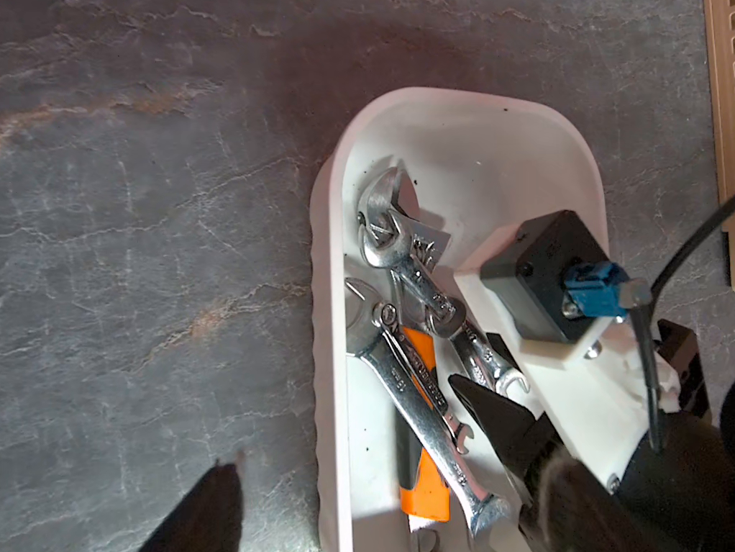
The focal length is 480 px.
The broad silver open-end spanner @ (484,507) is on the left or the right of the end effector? right
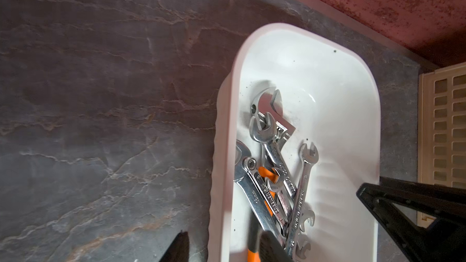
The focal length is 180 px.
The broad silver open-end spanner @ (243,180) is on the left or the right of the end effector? right
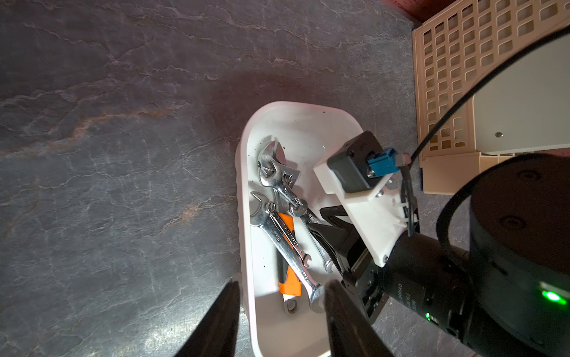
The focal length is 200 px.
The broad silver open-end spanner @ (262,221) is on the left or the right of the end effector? left
